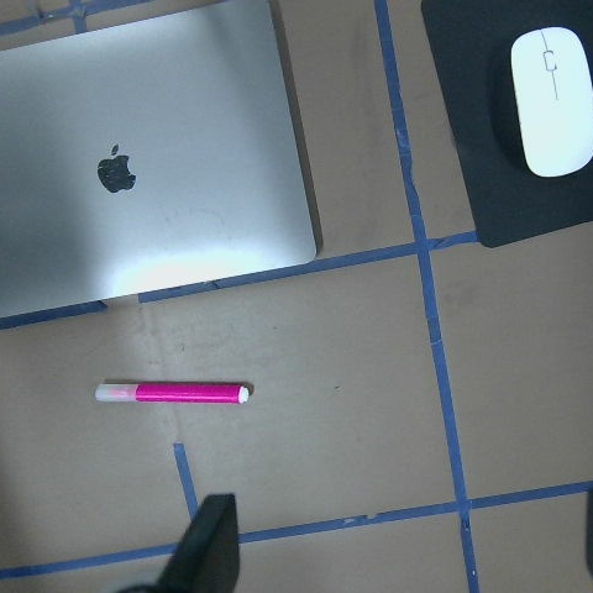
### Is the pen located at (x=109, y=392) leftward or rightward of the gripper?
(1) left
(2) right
(1)

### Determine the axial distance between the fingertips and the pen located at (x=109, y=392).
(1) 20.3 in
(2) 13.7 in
(2)

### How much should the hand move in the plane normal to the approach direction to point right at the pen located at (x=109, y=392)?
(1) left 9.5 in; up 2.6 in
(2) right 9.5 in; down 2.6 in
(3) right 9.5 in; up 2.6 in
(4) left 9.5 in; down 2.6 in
(4)

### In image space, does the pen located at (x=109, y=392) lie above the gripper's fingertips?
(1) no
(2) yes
(2)

